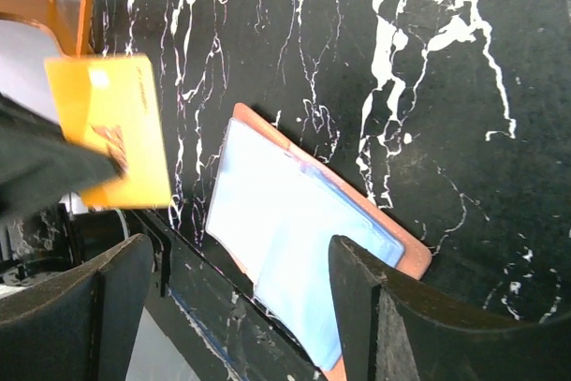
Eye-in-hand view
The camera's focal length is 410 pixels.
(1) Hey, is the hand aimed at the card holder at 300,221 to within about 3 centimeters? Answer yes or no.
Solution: no
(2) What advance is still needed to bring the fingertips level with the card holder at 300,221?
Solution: 0.054 meters
